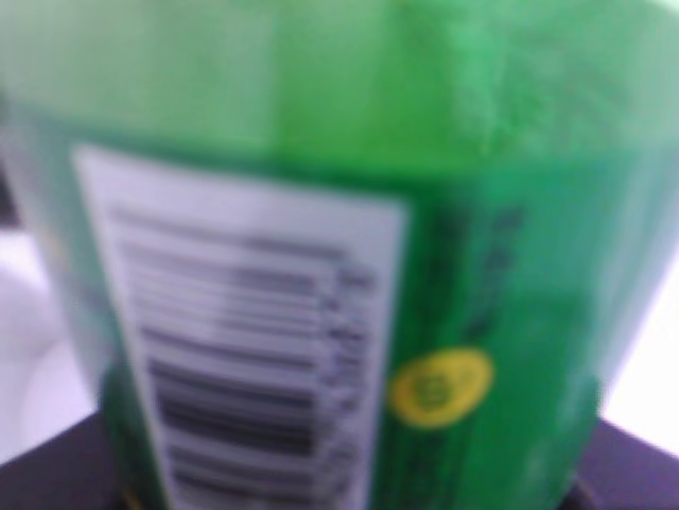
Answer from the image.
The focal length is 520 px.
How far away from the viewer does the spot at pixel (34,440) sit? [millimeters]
207 mm
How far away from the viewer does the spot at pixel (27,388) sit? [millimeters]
214 mm
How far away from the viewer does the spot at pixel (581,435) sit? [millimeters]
70 mm
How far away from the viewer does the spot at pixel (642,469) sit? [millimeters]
61 mm
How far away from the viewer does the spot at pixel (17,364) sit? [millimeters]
216 mm
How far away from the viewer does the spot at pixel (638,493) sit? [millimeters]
56 mm
